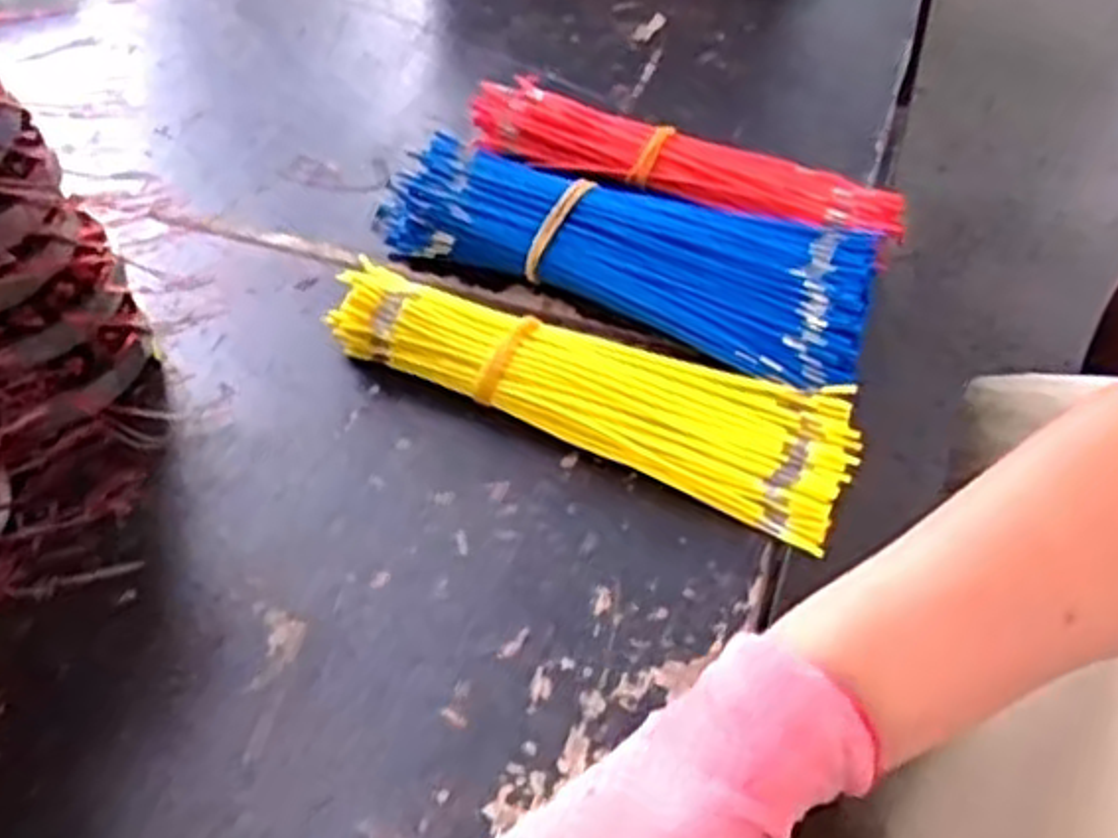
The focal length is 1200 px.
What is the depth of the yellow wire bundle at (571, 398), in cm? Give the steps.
Edge pixels: (341, 276), (852, 480)
Physical size: about 24.5 cm
Size in the image = sqrt((852 - 341)^2 + (480 - 276)^2) = 550 px
Distance = focal length * physical size / size in the image = 1200 * 24.5 / 550 = 53.5 cm
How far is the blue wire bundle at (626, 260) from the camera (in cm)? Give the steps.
Edge pixels: (380, 203), (868, 317)
Physical size: about 25.1 cm
Size in the image = sqrt((868 - 380)^2 + (317 - 203)^2) = 501 px
Distance = focal length * physical size / size in the image = 1200 * 25.1 / 501 = 60.1 cm
